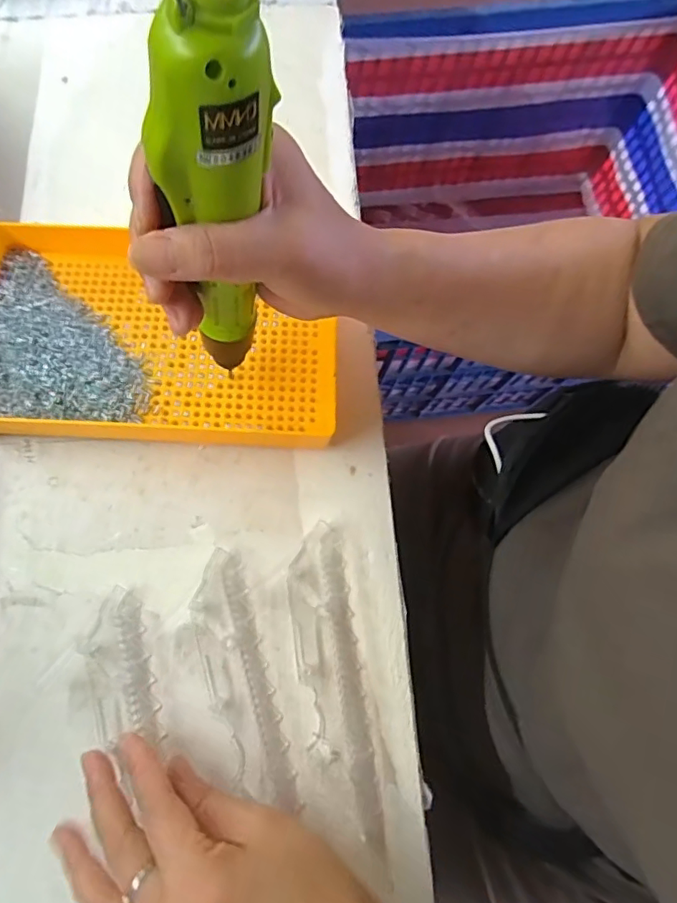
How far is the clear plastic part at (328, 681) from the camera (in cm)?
32.2
